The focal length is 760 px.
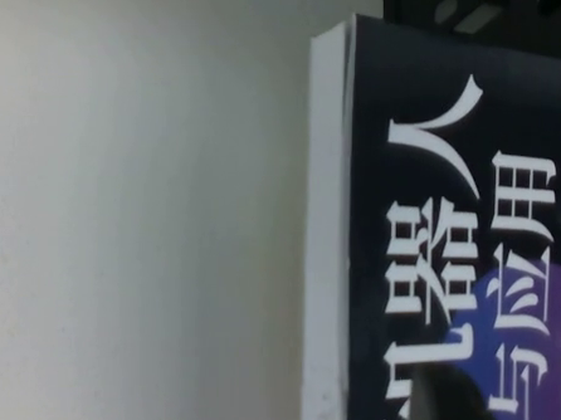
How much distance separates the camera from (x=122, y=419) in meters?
0.253

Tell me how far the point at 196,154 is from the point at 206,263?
41mm

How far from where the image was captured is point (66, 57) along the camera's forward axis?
0.260 m

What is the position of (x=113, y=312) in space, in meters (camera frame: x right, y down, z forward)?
(-0.057, 0.035, 0.257)

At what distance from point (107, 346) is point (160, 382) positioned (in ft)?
0.077

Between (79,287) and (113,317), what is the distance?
0.052 feet

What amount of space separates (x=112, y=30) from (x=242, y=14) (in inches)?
2.27

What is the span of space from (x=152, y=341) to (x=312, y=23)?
15.1 centimetres

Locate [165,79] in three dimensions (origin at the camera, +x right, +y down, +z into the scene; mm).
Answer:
(-43, -49, 282)

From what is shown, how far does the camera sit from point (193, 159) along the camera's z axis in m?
0.283

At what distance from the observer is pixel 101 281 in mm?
256

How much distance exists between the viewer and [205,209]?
28.3 cm

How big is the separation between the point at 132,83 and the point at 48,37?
3.3cm

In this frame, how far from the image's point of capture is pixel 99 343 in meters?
0.253

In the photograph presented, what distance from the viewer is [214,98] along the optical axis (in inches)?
11.52

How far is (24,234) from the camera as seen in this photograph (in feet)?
0.799

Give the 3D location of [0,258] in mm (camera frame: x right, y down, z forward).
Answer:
(-89, 15, 238)

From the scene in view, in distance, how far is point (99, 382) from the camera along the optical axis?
250 millimetres
